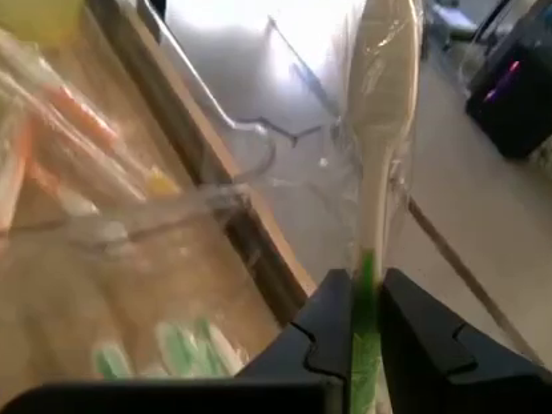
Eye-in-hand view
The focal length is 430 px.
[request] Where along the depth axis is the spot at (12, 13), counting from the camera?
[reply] around 1.2 feet
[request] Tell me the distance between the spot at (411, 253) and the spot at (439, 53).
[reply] around 6.4 feet
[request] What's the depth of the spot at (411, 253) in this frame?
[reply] around 5.4 feet
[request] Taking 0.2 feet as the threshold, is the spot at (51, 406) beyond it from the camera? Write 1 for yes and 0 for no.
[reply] 0
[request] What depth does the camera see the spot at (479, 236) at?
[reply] around 6.1 feet
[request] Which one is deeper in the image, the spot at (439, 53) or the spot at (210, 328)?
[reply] the spot at (439, 53)
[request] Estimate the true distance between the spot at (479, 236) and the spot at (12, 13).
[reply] around 6.2 feet
